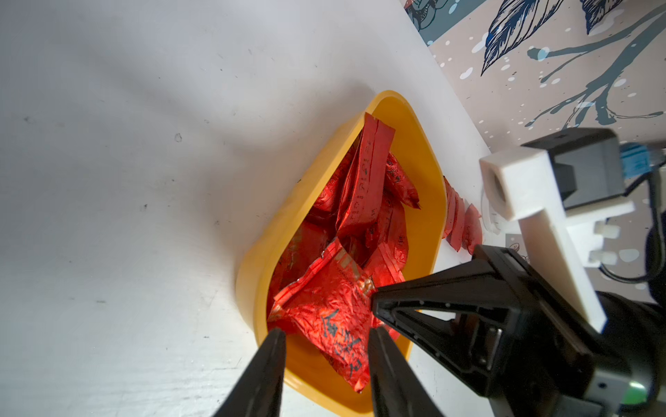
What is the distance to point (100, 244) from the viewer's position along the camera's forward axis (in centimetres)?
13.1

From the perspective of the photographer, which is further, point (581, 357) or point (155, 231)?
point (155, 231)

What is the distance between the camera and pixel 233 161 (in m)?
0.181

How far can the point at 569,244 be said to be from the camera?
0.110 m

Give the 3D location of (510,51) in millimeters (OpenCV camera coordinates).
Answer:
(368, -289, 472)

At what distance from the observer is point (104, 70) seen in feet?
0.449

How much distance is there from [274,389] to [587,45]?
70.5 centimetres

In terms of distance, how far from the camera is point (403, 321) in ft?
0.521

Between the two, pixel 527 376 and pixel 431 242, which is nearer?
pixel 527 376

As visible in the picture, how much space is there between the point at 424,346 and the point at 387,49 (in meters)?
0.356

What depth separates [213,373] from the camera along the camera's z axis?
0.163 metres

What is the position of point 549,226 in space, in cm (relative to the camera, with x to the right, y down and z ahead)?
(10.7, 1.0, 11.3)

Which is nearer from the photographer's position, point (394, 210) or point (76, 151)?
point (76, 151)

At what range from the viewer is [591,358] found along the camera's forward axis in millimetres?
98

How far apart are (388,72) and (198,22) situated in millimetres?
255

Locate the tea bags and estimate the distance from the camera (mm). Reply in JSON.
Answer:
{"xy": [324, 313], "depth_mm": 145}

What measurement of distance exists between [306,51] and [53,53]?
7.23 inches

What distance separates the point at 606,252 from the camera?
0.387 ft

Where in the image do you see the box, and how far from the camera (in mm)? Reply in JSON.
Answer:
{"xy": [421, 151], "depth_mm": 269}
